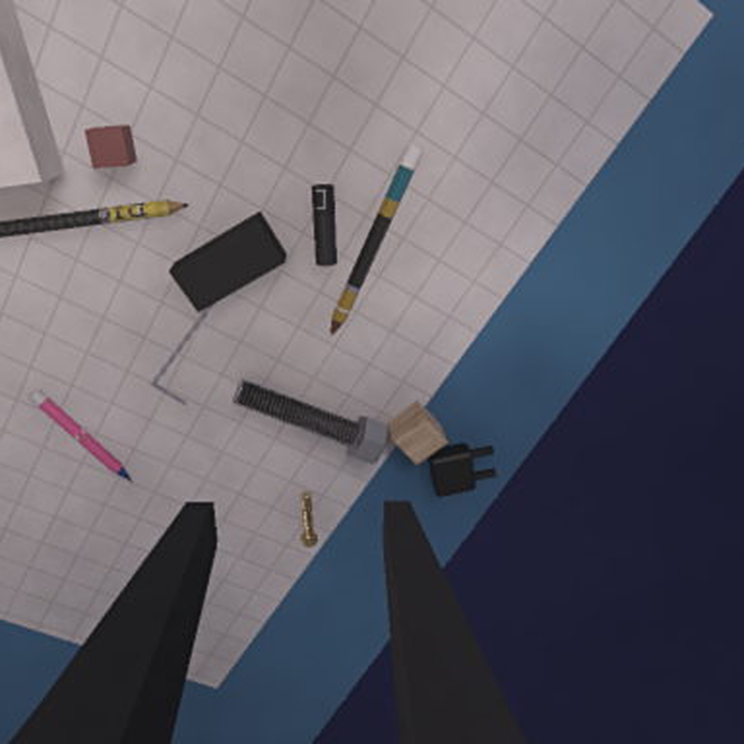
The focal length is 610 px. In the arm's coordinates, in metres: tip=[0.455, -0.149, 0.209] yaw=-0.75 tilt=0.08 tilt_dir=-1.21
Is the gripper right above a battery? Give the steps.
Battery: pixel (324, 223)
Where the gripper would land: (295, 227)
Error right in the picture ≈ 0.019 m
Error up in the picture ≈ 0.005 m
Picture right, in the arm's axes = (cos(yaw), sin(yaw)) = (cos(-0.75), sin(-0.75)) = (0.732, -0.682)
Picture up, in the arm's axes = (-sin(yaw), cos(yaw)) = (0.682, 0.732)
Move = error right · picture right + error up · picture up = 0.019 · (0.732, -0.682) + 0.005 · (0.682, 0.732) = (0.017, -0.009) m
Goal = tip + move = (0.455, -0.149) + (0.017, -0.009) = (0.472, -0.158) m
Length of the move = √(0.017² + (-0.009)²) = 0.019 m
Lined up (within 0.02 m)? 0.019 < 0.02, so yes
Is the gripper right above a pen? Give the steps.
Pen: pixel (68, 219)
Where the gripper would land: (295, 227)
Error right in the picture ≈ -0.140 m
Error up in the picture ≈ 0.010 m
Picture right, in the arm's axes = (cos(yaw), sin(yaw)) = (cos(-0.75), sin(-0.75)) = (0.732, -0.682)
Picture up, in the arm's axes = (-sin(yaw), cos(yaw)) = (0.682, 0.732)
Move = error right · picture right + error up · picture up = -0.140 · (0.732, -0.682) + 0.010 · (0.682, 0.732) = (-0.096, 0.103) m
Goal = tip + move = (0.455, -0.149) + (-0.096, 0.103) = (0.359, -0.046) m
Length of the move = √((-0.096)² + 0.103²) = 0.141 m
Lined up (within 0.02 m)? 0.141 ≥ 0.02, so no
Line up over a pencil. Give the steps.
Pencil: pixel (376, 235)
Where the gripper would land: (295, 227)
Error right in the picture ≈ 0.052 m
Error up in the picture ≈ -0.005 m
Picture right, in the arm's axes = (cos(yaw), sin(yaw)) = (cos(-0.75), sin(-0.75)) = (0.732, -0.682)
Picture up, in the arm's axes = (-sin(yaw), cos(yaw)) = (0.682, 0.732)
Move = error right · picture right + error up · picture up = 0.052 · (0.732, -0.682) + (-0.005) · (0.682, 0.732) = (0.035, -0.039) m
Goal = tip + move = (0.455, -0.149) + (0.035, -0.039) = (0.490, -0.188) m
Length of the move = √(0.035² + (-0.039)²) = 0.052 m
Lined up before the move (within 0.02 m)? 0.052 ≥ 0.02, so no
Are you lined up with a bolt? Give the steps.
Bolt: pixel (318, 419)
Where the gripper would land: (295, 227)
Error right in the picture ≈ 0.011 m
Error up in the picture ≈ -0.133 m
Picture right, in the arm's axes = (cos(yaw), sin(yaw)) = (cos(-0.75), sin(-0.75)) = (0.732, -0.682)
Picture up, in the arm's axes = (-sin(yaw), cos(yaw)) = (0.682, 0.732)
Move = error right · picture right + error up · picture up = 0.011 · (0.732, -0.682) + (-0.133) · (0.682, 0.732) = (-0.083, -0.105) m
Goal = tip + move = (0.455, -0.149) + (-0.083, -0.105) = (0.372, -0.254) m
Length of the move = √((-0.083)² + (-0.105)²) = 0.134 m
Lined up (within 0.02 m)? 0.134 ≥ 0.02, so no
